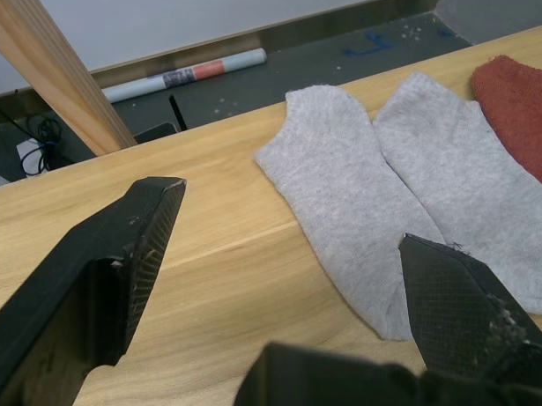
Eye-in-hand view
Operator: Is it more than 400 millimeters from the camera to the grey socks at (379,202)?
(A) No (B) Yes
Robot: (A)
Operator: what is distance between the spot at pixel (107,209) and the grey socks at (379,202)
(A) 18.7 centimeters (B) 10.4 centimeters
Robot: (A)
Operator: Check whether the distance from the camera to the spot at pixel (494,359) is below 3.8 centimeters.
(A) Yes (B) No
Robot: (B)
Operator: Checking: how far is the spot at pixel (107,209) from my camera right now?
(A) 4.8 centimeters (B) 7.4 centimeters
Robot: (B)
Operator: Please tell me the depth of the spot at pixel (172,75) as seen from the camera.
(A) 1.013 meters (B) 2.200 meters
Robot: (A)
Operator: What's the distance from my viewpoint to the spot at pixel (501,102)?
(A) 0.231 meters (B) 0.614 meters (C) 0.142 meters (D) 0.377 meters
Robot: (A)
